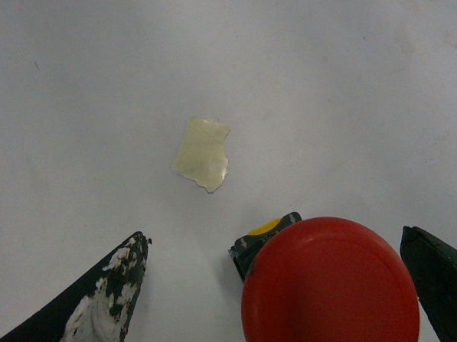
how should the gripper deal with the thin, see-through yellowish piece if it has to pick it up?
it looks thin and flat, so pinch it gently by an edge or peel it up slowly.
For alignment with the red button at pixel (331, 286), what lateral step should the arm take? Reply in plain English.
From here, 0.3 in to the right.
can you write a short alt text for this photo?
a close-up wrist camera view of a glossy red dome and a small yellowish scrap on a pale surface.
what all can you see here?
a red dome, a small black and yellow part, a yellowish scrap, dark gripper fingers, a pale surface
